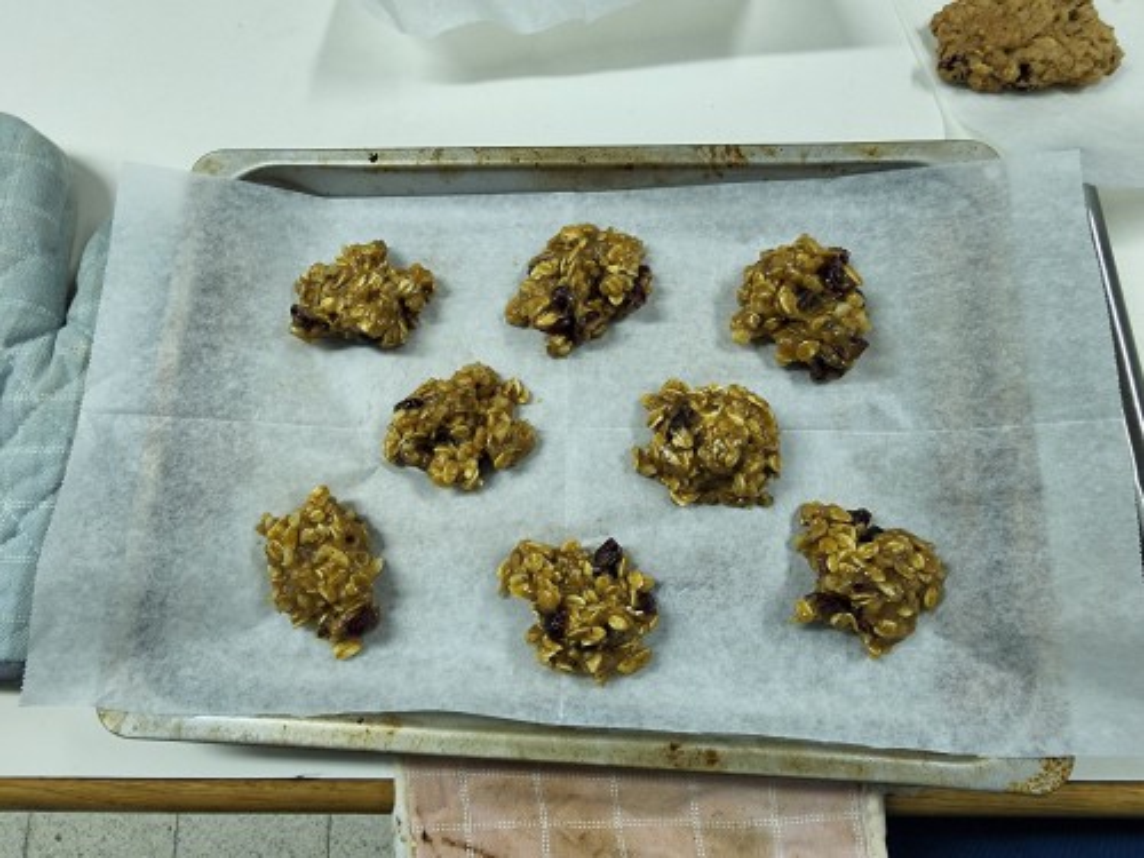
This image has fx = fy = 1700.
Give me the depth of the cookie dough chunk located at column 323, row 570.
In this image, the depth of the cookie dough chunk located at column 323, row 570 is roughly 70.8 centimetres.

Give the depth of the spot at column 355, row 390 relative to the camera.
Measured from the camera, the spot at column 355, row 390 is 77.8 centimetres away.

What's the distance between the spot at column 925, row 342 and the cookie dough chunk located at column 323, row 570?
The actual distance between the spot at column 925, row 342 and the cookie dough chunk located at column 323, row 570 is close to 28.2 centimetres.

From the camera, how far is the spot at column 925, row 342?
From where the picture was taken, the spot at column 925, row 342 is about 75.5 centimetres away.

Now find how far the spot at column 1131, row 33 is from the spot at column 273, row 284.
From the spot at column 273, row 284 to the spot at column 1131, row 33 it is 44.5 centimetres.

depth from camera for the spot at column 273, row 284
In this image, the depth of the spot at column 273, row 284 is roughly 78.7 centimetres.

